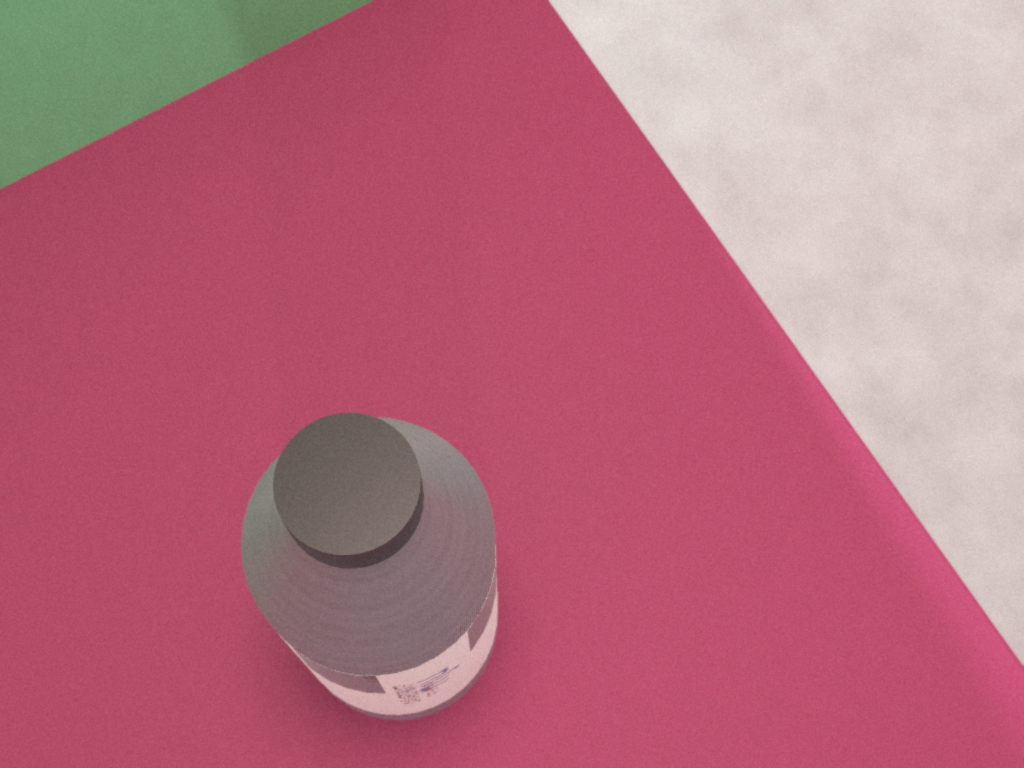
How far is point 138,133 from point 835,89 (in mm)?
817

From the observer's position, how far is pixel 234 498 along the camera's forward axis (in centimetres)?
46.0

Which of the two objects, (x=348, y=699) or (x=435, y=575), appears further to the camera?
(x=348, y=699)

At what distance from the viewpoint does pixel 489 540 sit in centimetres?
33.9

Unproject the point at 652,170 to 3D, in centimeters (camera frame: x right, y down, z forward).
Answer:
(4.8, -7.3, 49.8)

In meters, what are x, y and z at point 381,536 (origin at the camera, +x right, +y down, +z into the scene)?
(-0.026, 0.031, 0.291)

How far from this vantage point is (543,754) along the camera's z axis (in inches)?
17.09

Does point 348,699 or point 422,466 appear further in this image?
point 348,699

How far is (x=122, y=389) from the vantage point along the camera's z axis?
47.1 centimetres

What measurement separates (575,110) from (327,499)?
0.251 metres

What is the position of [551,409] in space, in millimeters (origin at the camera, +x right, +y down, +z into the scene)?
(13, 8, 470)

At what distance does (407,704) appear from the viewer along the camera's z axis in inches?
15.88

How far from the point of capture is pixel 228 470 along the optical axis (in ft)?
1.518

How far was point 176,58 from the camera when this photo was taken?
487 millimetres

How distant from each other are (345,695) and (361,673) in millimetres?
61

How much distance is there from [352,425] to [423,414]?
170 millimetres

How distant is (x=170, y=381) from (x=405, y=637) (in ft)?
0.589

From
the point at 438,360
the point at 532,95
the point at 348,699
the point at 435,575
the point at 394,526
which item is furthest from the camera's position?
the point at 532,95

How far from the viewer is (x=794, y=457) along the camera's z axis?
46.5 cm

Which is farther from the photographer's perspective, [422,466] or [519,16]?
[519,16]

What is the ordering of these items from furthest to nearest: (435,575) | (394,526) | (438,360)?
1. (438,360)
2. (435,575)
3. (394,526)

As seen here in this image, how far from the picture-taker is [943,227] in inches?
45.61

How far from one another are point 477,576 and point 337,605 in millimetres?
35
